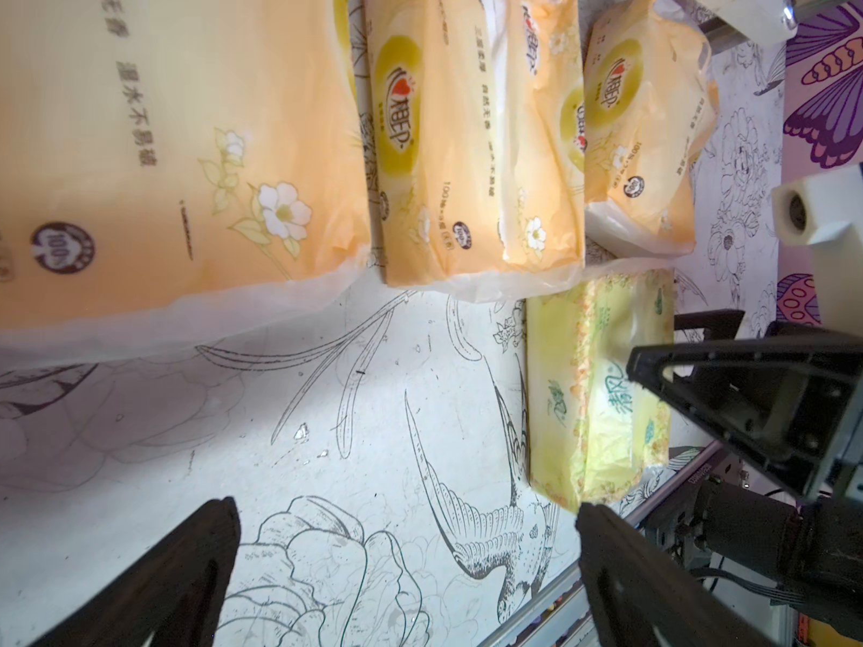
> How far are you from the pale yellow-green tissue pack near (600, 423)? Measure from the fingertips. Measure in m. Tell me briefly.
About 0.149m from the pale yellow-green tissue pack near (600, 423).
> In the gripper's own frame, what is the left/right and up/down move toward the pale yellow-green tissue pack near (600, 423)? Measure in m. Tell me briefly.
It's 0.105m right and 0.052m down in the gripper's frame.
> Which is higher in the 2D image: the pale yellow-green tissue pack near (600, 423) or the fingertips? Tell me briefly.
In the 2D image, the pale yellow-green tissue pack near (600, 423) appears higher than the fingertips.
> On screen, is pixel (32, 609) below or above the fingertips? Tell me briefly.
Pixel (32, 609) appears below the fingertips in the image.
